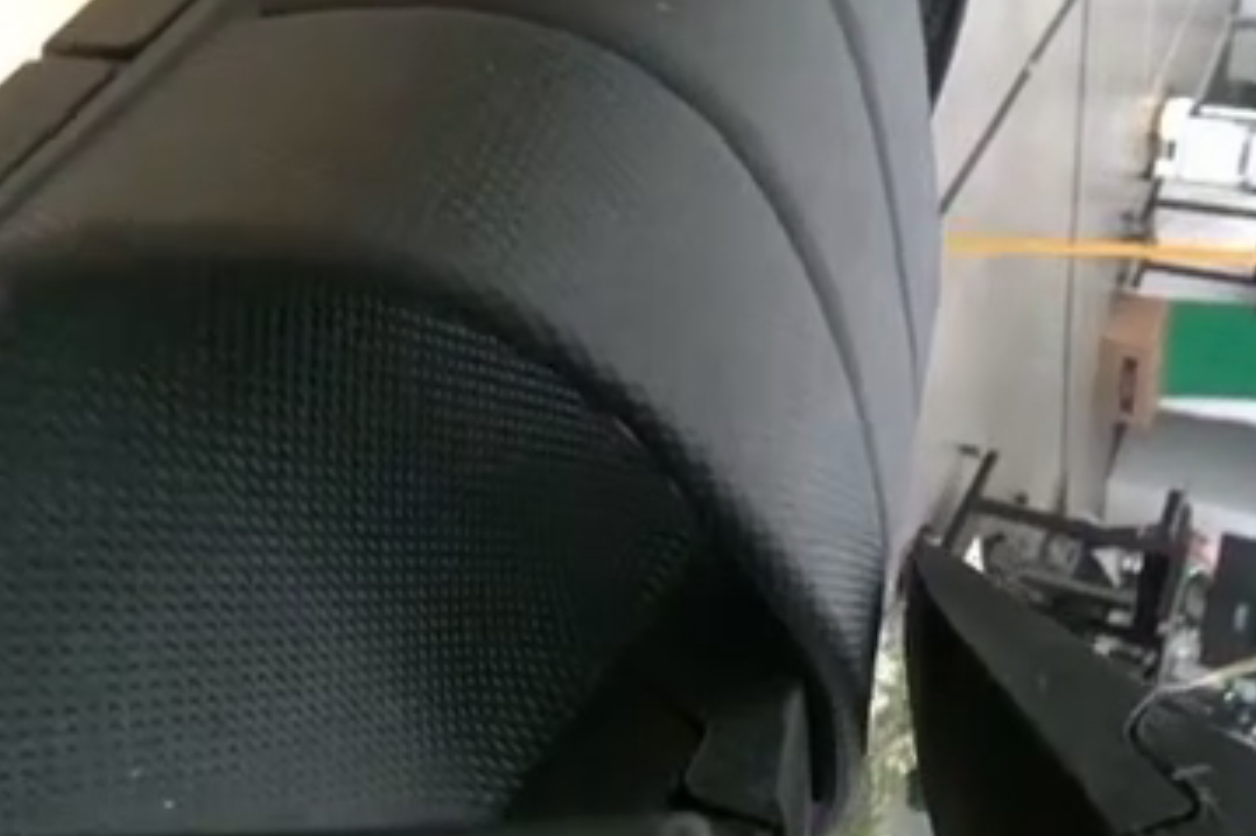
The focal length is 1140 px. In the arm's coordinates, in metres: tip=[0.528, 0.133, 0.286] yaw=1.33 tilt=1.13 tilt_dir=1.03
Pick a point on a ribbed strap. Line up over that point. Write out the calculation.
Ribbed strap: pixel (435, 274)
Spot straight below the gripper: left of the image
Gap right in the image ≈ -0.027 m, after correcting for the viewing angle (in raw pixels, the point is right of the landing spot)
Gap up in the image ≈ 0.043 m
Image right, in the arm's axes = (cos(yaw), sin(yaw)) = (cos(1.33), sin(1.33)) = (0.238, 0.971)
Image up, in the arm's axes = (-sin(yaw), cos(yaw)) = (-0.971, 0.238)
Move = gap right × image right + gap up × image up = -0.027 × (0.238, 0.971) + 0.043 × (-0.971, 0.238) = (-0.048, -0.016) m
New position = tip + move = (0.528, 0.133) + (-0.048, -0.016) = (0.480, 0.117) m
Distance to move = √((-0.048)² + (-0.016)²) = 0.051 m
Lined up before the move (within 0.02 m)? 0.051 ≥ 0.02, so no
